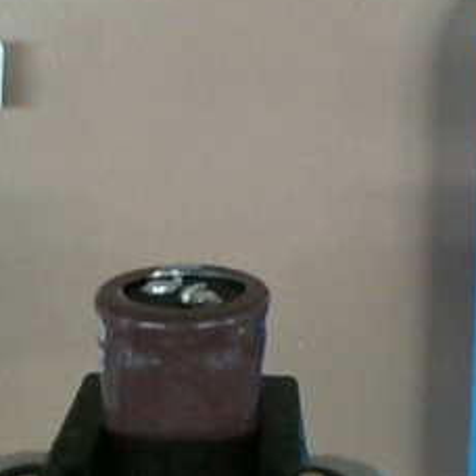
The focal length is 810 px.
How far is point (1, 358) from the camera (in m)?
0.33
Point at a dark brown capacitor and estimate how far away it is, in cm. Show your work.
Pixel: (182, 328)
Edges: (113, 450), (253, 450)
Span in the image = 253 - 113 = 140 px
Actual span ≈ 2.3 cm
Distance = focal length × actual span / span in the image = 810 × 2.3 / 140 = 13.3 cm
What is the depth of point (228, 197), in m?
0.31
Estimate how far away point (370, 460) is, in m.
0.33
